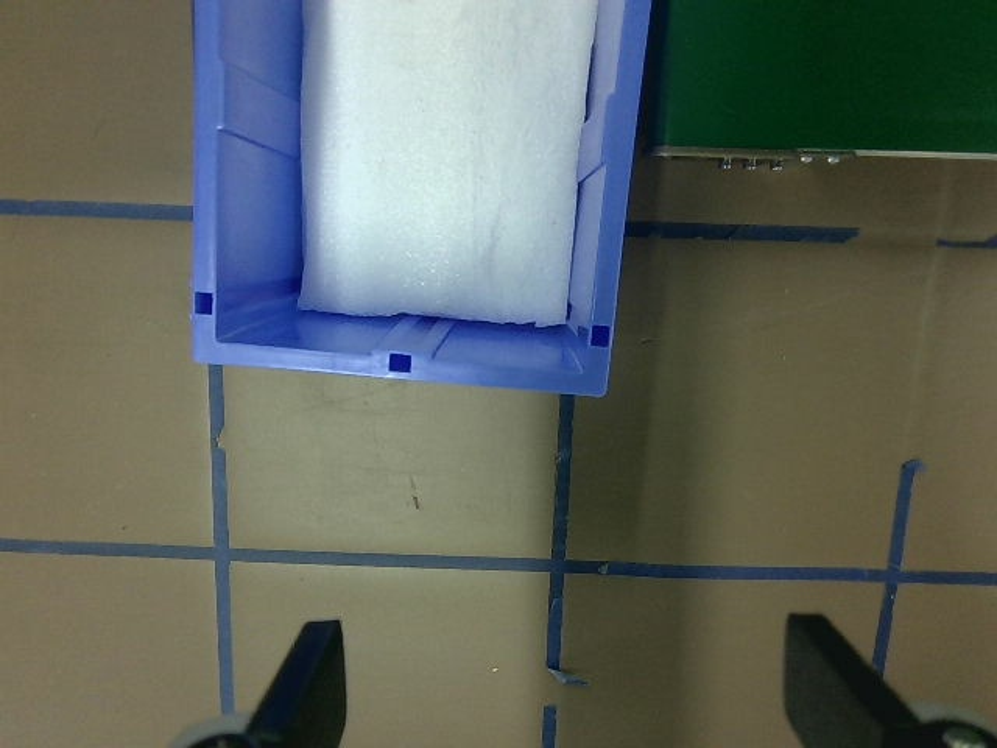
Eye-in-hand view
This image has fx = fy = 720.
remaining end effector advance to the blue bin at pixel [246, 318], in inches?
Approx. 9.0 in.

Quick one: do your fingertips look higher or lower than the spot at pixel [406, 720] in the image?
In the image, the fingertips appear higher than the spot at pixel [406, 720].

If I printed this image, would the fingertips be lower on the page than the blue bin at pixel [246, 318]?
Yes.

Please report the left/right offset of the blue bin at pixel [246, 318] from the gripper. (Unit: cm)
Should be 14.9 cm to the left.

